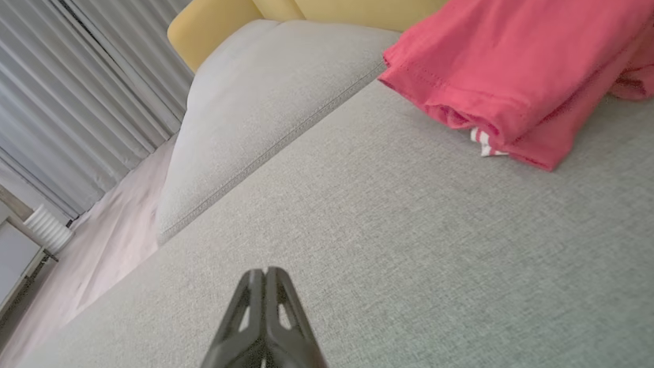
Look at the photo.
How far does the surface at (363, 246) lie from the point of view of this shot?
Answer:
Looks like 0.234 metres.
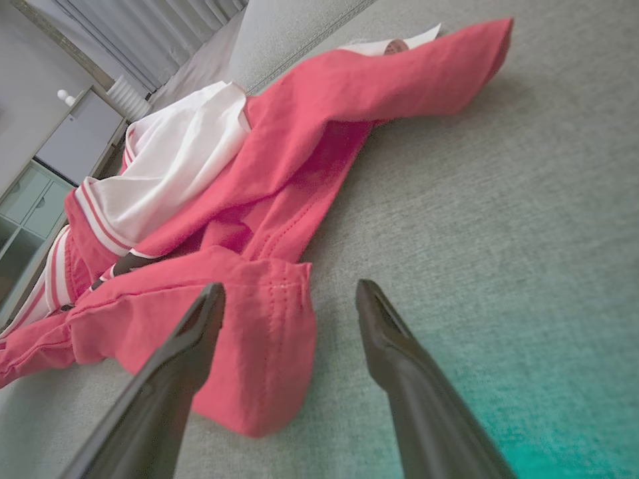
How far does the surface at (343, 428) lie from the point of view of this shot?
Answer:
Looks like 0.102 metres.
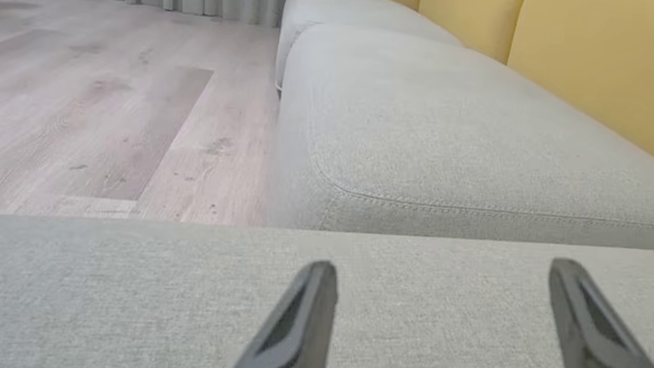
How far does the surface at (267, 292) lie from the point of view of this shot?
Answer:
Looks like 0.272 metres.
